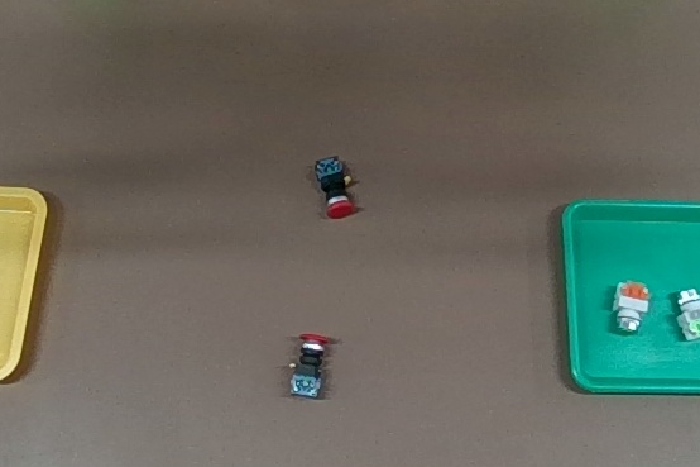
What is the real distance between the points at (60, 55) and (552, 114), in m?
0.729
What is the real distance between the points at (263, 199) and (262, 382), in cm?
25.1
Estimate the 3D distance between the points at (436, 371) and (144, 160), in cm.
50.1
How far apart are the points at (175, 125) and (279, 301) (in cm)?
30.7
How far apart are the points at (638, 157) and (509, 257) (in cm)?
23.9
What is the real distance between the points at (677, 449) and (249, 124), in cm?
70.9
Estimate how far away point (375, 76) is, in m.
1.207
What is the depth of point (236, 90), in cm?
120.3
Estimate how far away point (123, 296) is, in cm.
109.8
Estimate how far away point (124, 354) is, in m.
1.072
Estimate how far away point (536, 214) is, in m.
1.124
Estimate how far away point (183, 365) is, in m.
1.064
